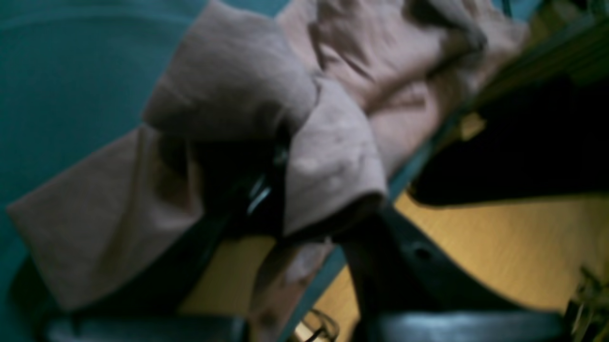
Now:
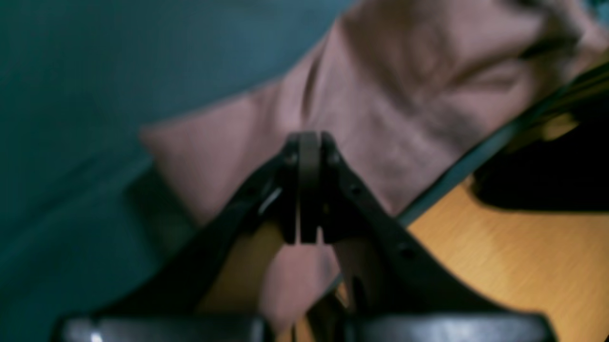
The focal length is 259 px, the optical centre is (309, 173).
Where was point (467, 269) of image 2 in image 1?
hidden
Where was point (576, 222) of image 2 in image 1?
[495, 210]
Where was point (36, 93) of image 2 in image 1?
out of view
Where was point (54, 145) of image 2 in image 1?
out of view
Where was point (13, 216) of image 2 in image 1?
out of view
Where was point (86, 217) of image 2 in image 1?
out of view
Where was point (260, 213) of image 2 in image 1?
on the gripper
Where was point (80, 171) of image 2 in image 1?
out of view
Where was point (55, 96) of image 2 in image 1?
out of view
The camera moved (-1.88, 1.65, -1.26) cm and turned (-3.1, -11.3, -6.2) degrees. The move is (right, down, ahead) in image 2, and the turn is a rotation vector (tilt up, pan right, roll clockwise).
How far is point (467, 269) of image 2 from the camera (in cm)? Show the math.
In image 1: hidden, so can't triangulate
Estimated depth ≈ 98.6 cm
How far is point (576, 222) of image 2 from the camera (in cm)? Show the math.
In image 1: (495, 210)
Lens distortion: small
Without the rotation = (495, 210) rotated by (3.1, 11.3, 6.2) degrees = (578, 228)
Parallax in y = 228 - 222 = 6 px, too small to triangulate
Estimated depth ≈ 106.4 cm
